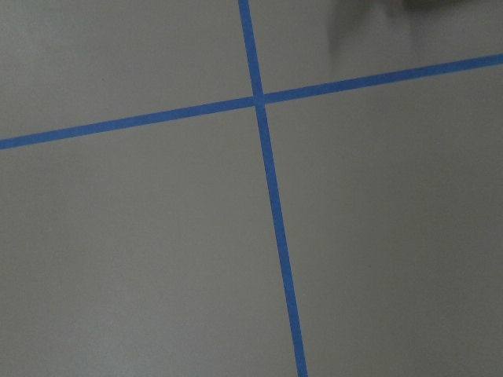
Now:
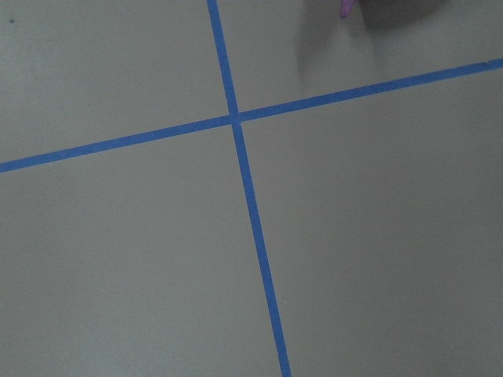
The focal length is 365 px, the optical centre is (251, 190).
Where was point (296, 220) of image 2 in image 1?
[319, 211]
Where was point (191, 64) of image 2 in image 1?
[214, 40]
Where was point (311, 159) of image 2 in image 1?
[338, 147]
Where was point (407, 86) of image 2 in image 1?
[446, 72]
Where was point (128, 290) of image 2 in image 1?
[139, 277]
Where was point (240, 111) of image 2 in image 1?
[264, 92]
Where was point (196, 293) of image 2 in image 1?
[210, 283]
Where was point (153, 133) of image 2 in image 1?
[171, 113]
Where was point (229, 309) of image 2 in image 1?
[245, 302]
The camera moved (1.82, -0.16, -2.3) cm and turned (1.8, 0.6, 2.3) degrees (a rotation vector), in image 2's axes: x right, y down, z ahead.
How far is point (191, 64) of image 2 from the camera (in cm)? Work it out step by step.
In image 1: (214, 40)
Lens distortion: small
With the camera's turn undone = (214, 40) rotated by (-1.8, -0.6, -2.3) degrees = (205, 55)
Shift in x = 205 - 191 = 14 px
Pixels from centre = 205 - 251 = -46 px
Depth = (focal length * move right - pixels from centre * move ahead) / shift = (365 * 1.82 - (-46) * (-2.3)) / 14 = (664.3 - 105.8) / 14 = 558.5 / 14 = 39.9 cm
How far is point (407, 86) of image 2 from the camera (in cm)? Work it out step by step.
In image 1: (446, 72)
Lens distortion: small
With the camera's turn undone = (446, 72) rotated by (-1.8, -0.6, -2.3) degrees = (435, 78)
Shift in x = 435 - 407 = 28 px
Pixels from centre = 435 - 251 = 184 px
Depth = (focal length * move right - pixels from centre * move ahead) / shift = (365 * 1.82 - 184 * (-2.3)) / 28 = (664.3 - (-423.2)) / 28 = 1087.5 / 28 = 38.8 cm
